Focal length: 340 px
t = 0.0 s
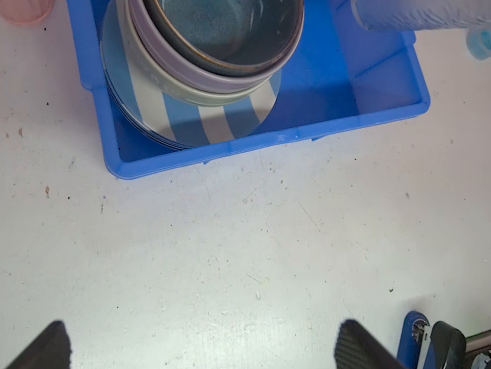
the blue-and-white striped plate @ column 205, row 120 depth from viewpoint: 35.9 cm.
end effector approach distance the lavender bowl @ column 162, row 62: 20.6 cm.
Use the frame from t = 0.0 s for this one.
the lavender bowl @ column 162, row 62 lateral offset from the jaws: Left: 3.0 cm.
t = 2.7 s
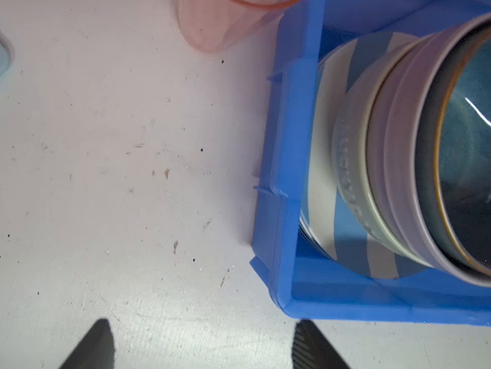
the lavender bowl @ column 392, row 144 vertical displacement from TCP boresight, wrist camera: Up: 0.3 cm.
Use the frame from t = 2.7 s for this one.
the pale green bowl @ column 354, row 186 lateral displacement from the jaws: Right: 10.3 cm.
